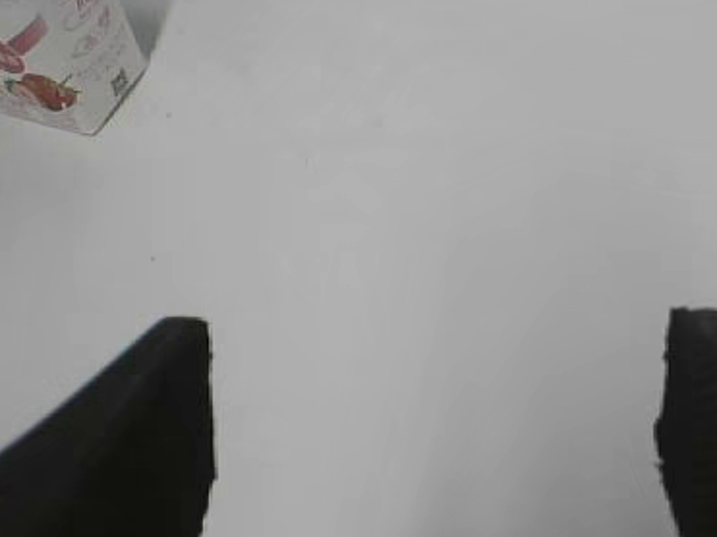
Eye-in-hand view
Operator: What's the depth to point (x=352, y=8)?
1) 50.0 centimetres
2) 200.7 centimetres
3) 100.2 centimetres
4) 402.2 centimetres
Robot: 1)
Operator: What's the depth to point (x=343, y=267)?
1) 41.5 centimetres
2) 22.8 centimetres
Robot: 1)
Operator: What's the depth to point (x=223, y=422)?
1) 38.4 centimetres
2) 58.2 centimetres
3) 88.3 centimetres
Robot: 1)
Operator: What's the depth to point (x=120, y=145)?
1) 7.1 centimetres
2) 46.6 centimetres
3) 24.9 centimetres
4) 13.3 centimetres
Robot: 2)
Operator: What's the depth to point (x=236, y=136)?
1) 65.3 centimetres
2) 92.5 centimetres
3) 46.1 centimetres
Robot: 3)
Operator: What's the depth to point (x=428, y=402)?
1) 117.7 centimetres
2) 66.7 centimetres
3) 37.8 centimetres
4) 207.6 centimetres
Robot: 3)
